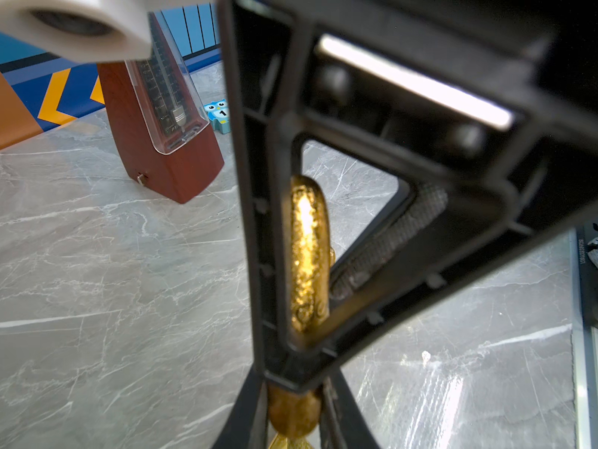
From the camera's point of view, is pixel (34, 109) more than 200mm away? Yep
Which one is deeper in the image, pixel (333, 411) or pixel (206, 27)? Pixel (206, 27)
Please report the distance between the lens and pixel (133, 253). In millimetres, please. 275mm
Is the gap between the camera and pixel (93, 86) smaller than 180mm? Nope
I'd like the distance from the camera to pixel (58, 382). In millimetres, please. 203mm
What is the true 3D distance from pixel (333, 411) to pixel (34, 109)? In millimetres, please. 581mm
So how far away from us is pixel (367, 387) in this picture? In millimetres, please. 223mm
